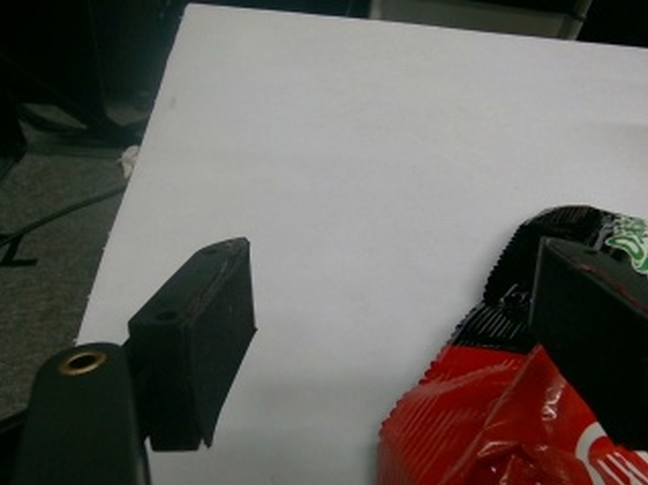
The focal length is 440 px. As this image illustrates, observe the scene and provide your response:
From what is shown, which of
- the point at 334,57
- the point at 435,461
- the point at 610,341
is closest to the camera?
the point at 610,341

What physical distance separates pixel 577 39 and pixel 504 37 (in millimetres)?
1490

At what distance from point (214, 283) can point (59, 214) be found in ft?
3.692

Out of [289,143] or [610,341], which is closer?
[610,341]

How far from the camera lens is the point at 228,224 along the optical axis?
0.180m

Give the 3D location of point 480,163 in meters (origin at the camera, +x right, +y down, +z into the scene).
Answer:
(0.084, -0.042, 0.231)

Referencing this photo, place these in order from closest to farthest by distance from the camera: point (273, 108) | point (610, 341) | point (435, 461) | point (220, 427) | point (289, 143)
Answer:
point (610, 341) < point (435, 461) < point (220, 427) < point (289, 143) < point (273, 108)

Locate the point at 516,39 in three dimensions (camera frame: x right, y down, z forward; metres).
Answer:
(0.175, -0.184, 0.387)

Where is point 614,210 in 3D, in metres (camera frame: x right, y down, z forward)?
(0.147, -0.016, 0.213)

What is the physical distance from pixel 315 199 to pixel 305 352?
7.7 cm

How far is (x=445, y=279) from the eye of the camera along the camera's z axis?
0.169 meters

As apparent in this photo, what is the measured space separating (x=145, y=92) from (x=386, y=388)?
1.556 meters

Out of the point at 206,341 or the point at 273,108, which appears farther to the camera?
the point at 273,108

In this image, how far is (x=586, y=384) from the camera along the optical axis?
78 mm

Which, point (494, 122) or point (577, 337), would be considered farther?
point (494, 122)

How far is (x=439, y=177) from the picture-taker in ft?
0.715

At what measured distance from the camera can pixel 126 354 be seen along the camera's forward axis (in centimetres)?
6.7

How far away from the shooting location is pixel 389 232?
0.185 meters

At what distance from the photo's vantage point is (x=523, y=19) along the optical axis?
5.187 feet

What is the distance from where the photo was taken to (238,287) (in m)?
0.088

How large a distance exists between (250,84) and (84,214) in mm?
956

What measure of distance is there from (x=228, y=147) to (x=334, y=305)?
0.106m

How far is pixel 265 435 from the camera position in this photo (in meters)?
0.121
